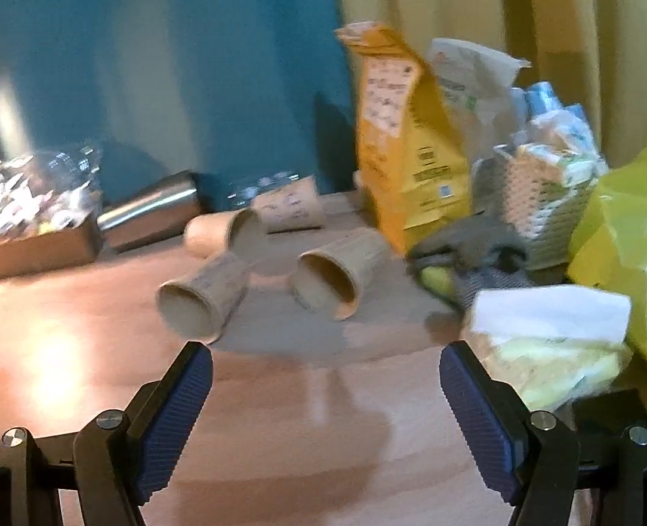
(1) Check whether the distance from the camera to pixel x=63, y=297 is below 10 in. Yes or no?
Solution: No.
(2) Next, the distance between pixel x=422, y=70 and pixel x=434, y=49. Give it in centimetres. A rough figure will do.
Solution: Roughly 15 cm.
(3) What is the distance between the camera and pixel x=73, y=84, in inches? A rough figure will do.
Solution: Roughly 17 in.
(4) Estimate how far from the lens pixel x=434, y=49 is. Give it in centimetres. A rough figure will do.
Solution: Roughly 41 cm.
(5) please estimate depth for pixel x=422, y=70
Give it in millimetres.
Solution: Roughly 304 mm.
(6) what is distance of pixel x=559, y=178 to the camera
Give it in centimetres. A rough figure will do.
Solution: Roughly 27 cm.
